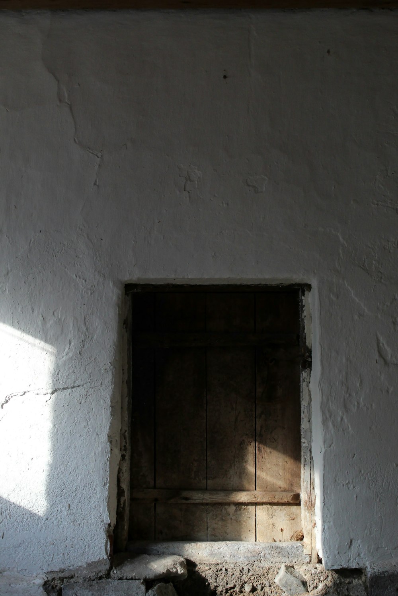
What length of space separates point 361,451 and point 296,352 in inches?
19.0

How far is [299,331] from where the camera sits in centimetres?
195

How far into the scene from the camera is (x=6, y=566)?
1.66m

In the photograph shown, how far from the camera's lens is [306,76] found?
1.81 m

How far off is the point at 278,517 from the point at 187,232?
49.9 inches

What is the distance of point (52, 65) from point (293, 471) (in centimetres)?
200

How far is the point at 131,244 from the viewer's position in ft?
5.75

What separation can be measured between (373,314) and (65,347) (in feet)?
3.94

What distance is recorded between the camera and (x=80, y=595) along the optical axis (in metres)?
1.63

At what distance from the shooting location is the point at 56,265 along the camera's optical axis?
5.78 feet

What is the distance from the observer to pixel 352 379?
5.54ft

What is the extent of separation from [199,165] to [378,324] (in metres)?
0.94

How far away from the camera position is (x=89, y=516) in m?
1.66

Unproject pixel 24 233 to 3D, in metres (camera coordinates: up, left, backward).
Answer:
(0.26, 0.70, -1.78)

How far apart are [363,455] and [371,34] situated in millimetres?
1682

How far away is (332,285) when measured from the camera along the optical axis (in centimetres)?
172

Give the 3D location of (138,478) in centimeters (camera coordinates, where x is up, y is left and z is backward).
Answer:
(-78, 26, -192)

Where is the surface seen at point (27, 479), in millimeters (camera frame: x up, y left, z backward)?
(-694, 655, -1688)
